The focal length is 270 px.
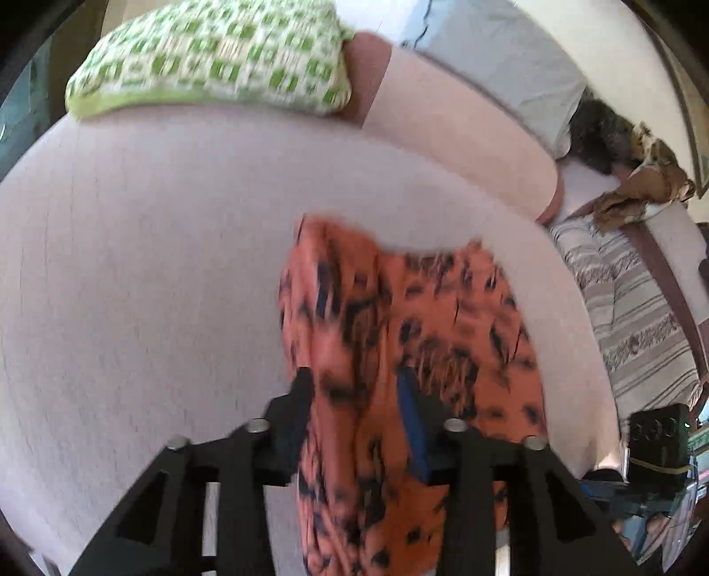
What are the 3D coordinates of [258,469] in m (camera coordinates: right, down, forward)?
(-0.027, 0.046, 0.063)

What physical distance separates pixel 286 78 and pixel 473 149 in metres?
0.38

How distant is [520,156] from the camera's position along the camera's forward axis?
0.46 m

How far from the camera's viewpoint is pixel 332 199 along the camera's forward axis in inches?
10.41

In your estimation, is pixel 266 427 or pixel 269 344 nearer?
pixel 266 427

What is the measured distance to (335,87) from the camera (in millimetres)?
353

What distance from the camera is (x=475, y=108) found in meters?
0.40

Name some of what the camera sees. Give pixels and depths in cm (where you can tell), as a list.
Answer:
- green pillow (213, 58)
- pale bed (146, 275): 15.4 cm

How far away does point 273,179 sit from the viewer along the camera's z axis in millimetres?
247

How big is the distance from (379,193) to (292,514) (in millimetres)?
317

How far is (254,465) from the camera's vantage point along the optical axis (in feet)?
0.21

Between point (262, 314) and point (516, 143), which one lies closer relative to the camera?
point (262, 314)

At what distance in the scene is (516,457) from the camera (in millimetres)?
65

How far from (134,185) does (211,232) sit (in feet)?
0.36

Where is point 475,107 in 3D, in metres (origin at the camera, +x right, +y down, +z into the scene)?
(0.236, -0.385, 0.395)

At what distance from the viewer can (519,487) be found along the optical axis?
5.5 cm

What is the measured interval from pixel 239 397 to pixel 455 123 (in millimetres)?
549

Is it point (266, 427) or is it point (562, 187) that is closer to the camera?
point (266, 427)
